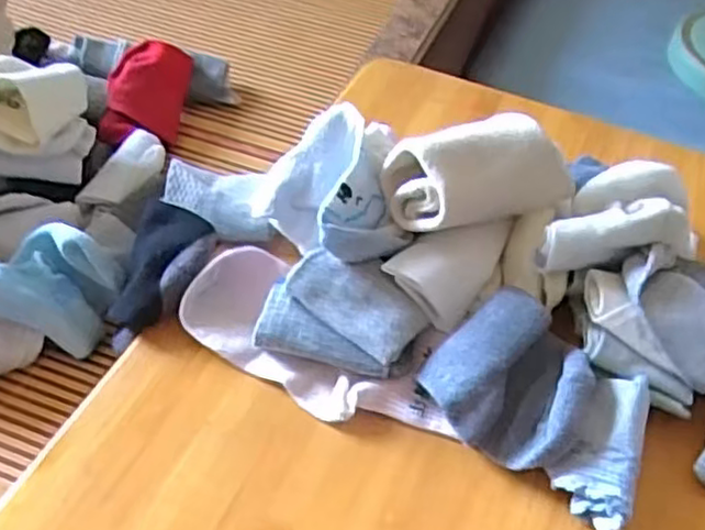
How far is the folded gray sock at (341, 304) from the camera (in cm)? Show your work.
Edges: (271, 287), (424, 328)
Actual size ≈ 9.4 cm
Size in pixels = sqrt((424 - 271)^2 + (328 - 287)^2) = 158 px
Focal length ≈ 750 px
Depth = focal length * actual size / size in pixels = 750 * 9.4 / 158 = 44.6 cm
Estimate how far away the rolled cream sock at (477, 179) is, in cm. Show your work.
Edges: (384, 193), (563, 155)
Actual size ≈ 11.1 cm
Size in pixels = sqrt((563 - 384)^2 + (193 - 155)^2) = 183 px
Depth = focal length * actual size / size in pixels = 750 * 11.1 / 183 = 45.5 cm
